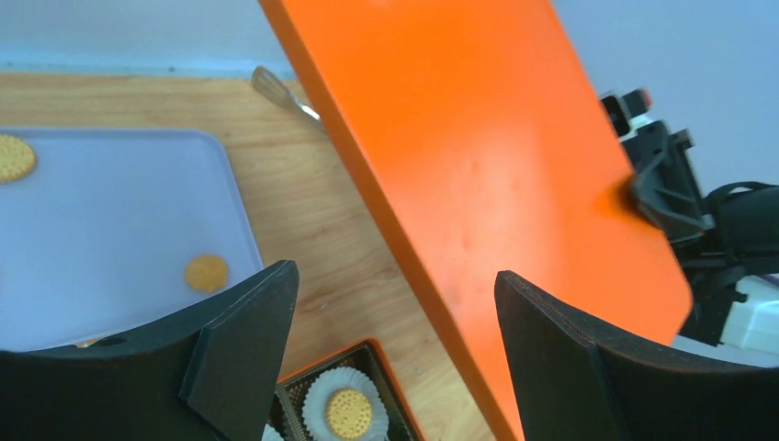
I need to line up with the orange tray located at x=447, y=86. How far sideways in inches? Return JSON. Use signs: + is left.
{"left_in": -1.0}

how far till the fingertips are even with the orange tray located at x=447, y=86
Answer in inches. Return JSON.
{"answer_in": 4.0}

